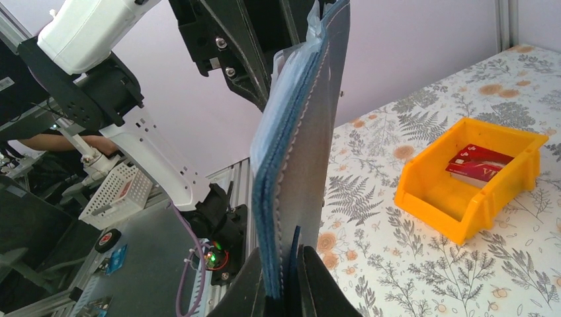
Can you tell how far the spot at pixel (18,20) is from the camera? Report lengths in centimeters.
Roughly 64 centimeters.
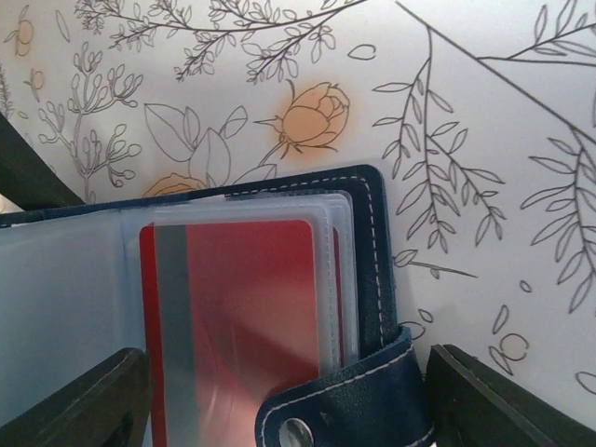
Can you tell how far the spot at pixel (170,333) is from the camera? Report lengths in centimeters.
Roughly 11 centimeters.
